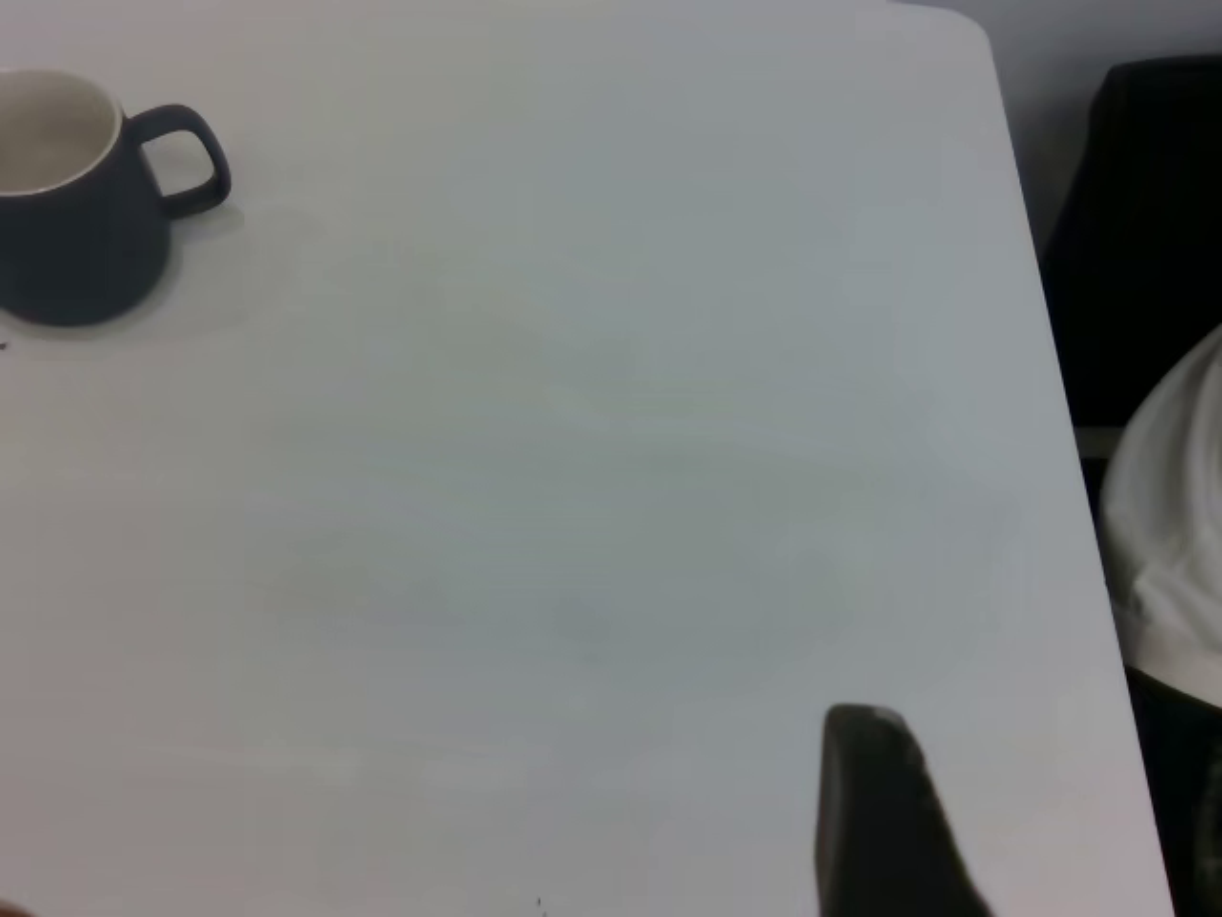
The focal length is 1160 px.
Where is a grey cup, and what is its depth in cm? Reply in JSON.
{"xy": [65, 218], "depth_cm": 49.8}
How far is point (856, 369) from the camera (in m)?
0.58
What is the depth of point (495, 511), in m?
0.52
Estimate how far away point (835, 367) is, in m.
0.58
